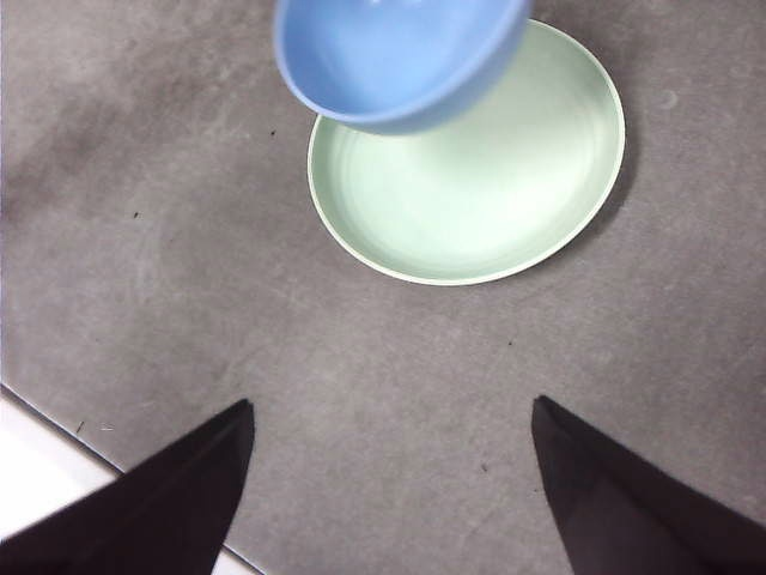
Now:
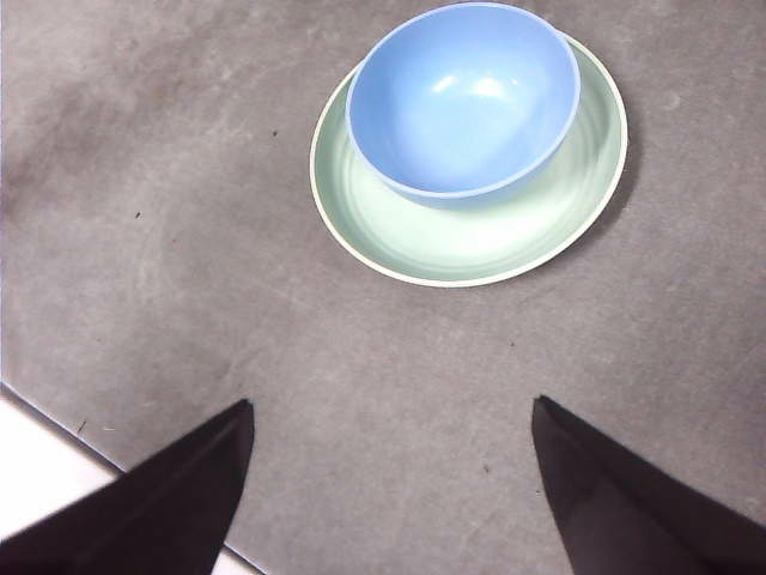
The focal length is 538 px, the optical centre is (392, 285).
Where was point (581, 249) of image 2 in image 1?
[578, 248]
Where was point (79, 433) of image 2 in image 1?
[78, 433]
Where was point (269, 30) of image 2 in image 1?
[267, 30]
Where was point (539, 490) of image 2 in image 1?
[537, 489]
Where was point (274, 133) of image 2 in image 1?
[272, 132]
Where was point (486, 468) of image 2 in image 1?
[484, 468]
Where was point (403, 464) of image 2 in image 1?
[402, 463]
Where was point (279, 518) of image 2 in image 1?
[277, 517]
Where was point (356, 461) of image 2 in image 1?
[354, 461]
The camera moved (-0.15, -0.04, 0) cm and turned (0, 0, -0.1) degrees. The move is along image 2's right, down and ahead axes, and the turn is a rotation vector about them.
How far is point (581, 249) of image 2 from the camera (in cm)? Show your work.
In image 1: (578, 248)
Lens distortion: small
With the camera's turn undone = (578, 248) rotated by (0, 0, 0.1) degrees = (578, 248)
Shift in x = 578 - 581 = -3 px, too small to triangulate
Depth ≈ 32.9 cm
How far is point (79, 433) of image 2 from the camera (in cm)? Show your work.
In image 1: (78, 433)
Lens distortion: small
With the camera's turn undone = (78, 433) rotated by (0, 0, 0.1) degrees = (78, 432)
Shift in x = 78 - 79 = -1 px, too small to triangulate
Depth ≈ 36.0 cm
